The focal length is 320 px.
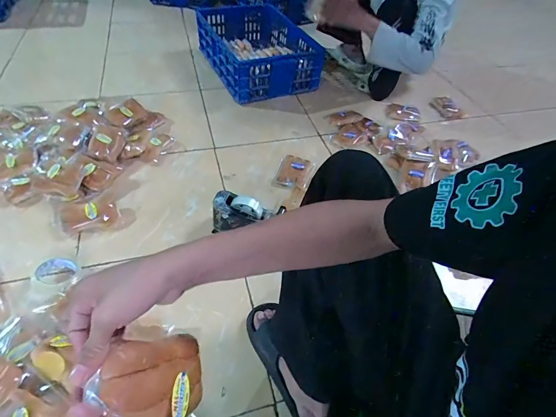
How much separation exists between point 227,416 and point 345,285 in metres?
0.36

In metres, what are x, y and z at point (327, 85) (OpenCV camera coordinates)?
(0.237, -0.587, 1.528)

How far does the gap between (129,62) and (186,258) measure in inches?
54.65

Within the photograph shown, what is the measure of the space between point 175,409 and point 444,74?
1.90m

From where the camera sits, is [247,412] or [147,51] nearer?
[247,412]

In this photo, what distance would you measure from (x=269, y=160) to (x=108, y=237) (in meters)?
0.56

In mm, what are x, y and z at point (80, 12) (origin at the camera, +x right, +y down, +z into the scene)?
(-1185, -1174, 1897)

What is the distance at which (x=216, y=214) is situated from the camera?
861 mm

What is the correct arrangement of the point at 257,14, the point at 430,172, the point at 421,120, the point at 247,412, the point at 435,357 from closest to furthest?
the point at 435,357 < the point at 247,412 < the point at 430,172 < the point at 421,120 < the point at 257,14

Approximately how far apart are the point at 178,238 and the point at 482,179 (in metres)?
0.73

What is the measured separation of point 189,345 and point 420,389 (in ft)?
1.10

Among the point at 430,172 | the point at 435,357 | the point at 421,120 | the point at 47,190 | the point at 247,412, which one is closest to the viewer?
the point at 435,357

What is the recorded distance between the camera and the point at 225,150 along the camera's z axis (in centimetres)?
115.7

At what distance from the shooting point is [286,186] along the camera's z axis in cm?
105.6

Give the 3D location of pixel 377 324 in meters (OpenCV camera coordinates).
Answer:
(0.157, 0.182, 0.513)

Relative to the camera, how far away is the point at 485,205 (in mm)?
263

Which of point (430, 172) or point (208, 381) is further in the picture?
point (430, 172)

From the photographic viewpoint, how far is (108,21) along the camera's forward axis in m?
1.92

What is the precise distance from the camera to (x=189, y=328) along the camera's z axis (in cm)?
70.1

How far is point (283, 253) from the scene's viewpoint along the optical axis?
363 millimetres

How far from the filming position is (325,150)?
121.0 centimetres

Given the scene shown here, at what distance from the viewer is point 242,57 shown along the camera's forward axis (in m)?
1.37

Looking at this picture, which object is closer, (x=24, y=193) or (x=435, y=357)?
(x=435, y=357)
